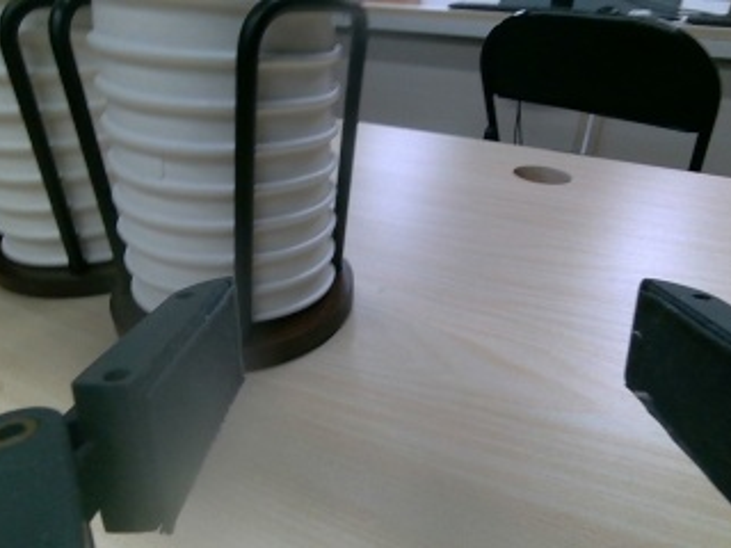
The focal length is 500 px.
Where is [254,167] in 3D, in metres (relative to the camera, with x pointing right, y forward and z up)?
(-0.037, 0.168, 0.036)

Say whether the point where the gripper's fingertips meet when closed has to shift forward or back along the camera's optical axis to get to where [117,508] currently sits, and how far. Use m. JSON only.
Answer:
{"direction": "back", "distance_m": 0.049}

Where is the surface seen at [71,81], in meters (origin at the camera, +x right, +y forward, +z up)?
(-0.104, 0.181, 0.069)

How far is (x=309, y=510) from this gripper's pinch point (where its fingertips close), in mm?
76

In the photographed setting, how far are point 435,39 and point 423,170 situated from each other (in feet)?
4.095

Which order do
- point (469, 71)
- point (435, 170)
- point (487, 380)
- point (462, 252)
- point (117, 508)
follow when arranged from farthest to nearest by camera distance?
point (469, 71), point (435, 170), point (462, 252), point (487, 380), point (117, 508)

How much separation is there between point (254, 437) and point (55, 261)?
0.473 ft

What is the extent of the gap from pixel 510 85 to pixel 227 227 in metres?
0.962

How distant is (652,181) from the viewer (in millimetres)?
411

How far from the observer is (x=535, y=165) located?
44.1cm

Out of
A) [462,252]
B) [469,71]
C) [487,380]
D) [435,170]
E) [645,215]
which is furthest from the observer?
[469,71]

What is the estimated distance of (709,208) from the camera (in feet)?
1.180

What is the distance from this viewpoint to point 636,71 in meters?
0.814

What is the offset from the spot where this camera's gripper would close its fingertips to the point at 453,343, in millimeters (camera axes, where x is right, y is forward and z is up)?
(23, 100, -23)

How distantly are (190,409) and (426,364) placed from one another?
0.137m

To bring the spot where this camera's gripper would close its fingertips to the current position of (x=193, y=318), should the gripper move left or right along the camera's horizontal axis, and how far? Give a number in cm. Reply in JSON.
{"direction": "left", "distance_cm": 4.1}

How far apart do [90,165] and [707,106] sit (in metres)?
0.921

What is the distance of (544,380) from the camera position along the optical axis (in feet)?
0.624

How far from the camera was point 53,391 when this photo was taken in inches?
7.29

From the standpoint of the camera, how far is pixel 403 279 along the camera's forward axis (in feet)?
0.853

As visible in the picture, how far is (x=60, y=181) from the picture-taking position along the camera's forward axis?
0.219 m

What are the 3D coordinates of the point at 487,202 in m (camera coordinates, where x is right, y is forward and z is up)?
(0.090, 0.361, 0.053)

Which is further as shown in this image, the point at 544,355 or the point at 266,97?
the point at 544,355

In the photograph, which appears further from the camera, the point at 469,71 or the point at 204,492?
the point at 469,71

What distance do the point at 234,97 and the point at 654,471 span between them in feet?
0.581

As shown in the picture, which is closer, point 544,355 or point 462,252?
point 544,355

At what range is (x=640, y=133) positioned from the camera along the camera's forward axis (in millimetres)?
1348
